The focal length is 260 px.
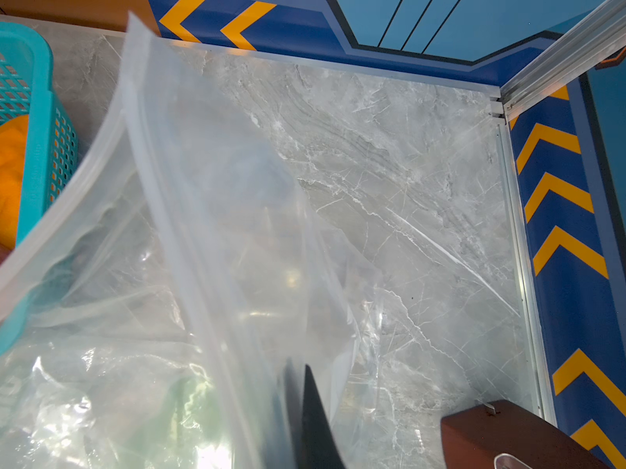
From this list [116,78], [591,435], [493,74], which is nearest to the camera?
[116,78]

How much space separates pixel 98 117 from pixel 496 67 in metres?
0.603

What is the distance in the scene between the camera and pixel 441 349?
0.355 m

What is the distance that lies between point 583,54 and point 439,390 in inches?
18.66

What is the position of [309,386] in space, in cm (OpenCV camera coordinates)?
(-0.1, 4.3, 8.1)

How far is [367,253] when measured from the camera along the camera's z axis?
14.05 inches

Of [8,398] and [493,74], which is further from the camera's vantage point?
[493,74]

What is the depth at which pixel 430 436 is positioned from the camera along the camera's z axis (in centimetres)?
33.2

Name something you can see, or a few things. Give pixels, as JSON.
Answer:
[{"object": "clear zip-top bag", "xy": [182, 211]}]

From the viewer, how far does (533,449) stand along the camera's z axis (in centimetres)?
27.8

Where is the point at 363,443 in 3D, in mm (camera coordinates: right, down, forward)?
(57, 226, 313)

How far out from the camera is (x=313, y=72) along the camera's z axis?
38.9 centimetres

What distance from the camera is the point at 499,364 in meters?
0.368

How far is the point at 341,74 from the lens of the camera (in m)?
0.399

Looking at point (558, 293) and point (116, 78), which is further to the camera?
point (558, 293)

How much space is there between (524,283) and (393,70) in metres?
0.366

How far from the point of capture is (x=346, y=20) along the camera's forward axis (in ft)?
1.186

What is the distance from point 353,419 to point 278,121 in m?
0.366
